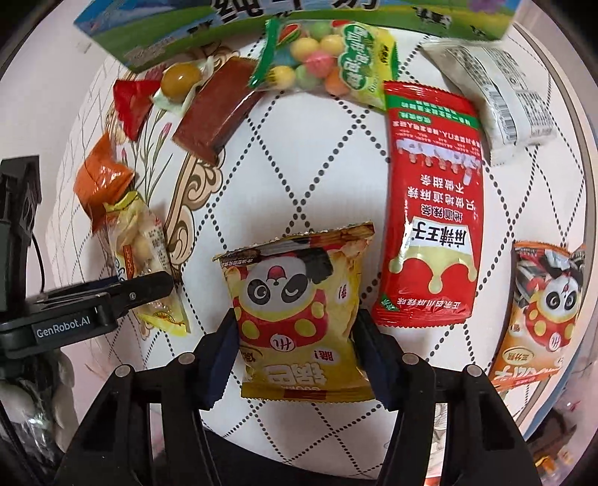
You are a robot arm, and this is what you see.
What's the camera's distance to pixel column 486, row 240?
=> Around 11.0 cm.
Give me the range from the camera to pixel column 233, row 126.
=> 15.1 cm.
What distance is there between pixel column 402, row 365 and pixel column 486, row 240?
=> I'd say 10.6 cm.
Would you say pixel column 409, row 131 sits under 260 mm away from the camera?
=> yep
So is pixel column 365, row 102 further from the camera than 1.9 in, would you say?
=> yep
